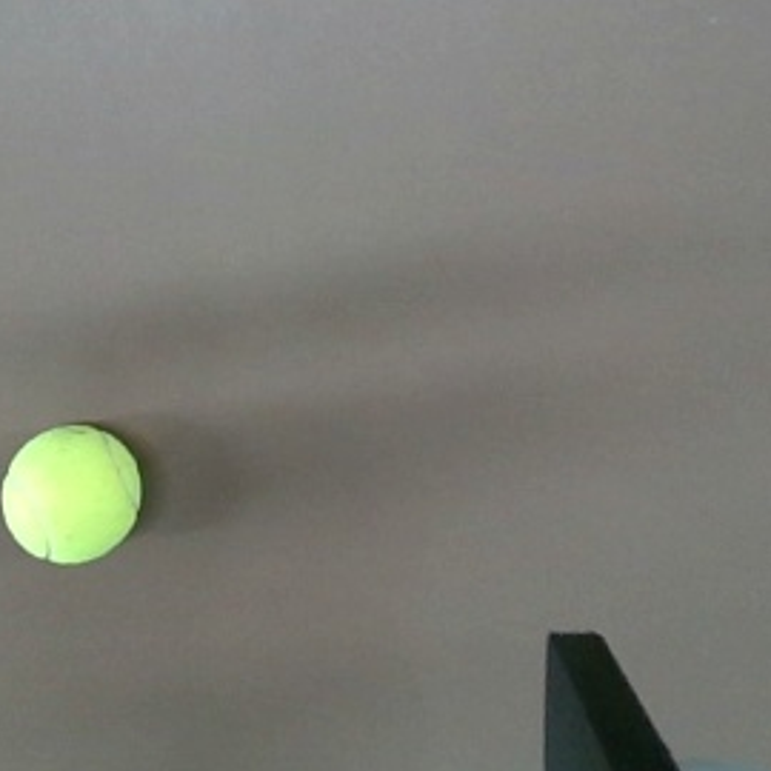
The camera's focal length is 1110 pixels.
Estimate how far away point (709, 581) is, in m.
0.588
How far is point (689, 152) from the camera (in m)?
0.555
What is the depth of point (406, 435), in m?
0.575
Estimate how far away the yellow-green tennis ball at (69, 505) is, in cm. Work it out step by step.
Real size ≈ 6.4 cm
Edge pixels: (69, 426), (69, 563)
Size in the image = 563 − 426 = 137 px
Depth = focal length × real size / size in the image = 1110 × 6.4 / 137 = 51.9 cm
